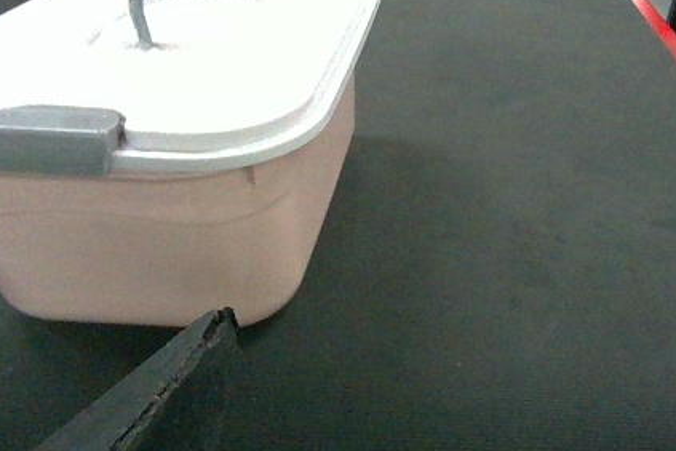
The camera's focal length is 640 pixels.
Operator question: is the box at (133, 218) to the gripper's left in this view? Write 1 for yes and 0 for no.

1

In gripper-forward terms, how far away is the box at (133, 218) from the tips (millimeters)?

201 mm more.

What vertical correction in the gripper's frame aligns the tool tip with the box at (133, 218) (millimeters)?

Shift 111 mm down.

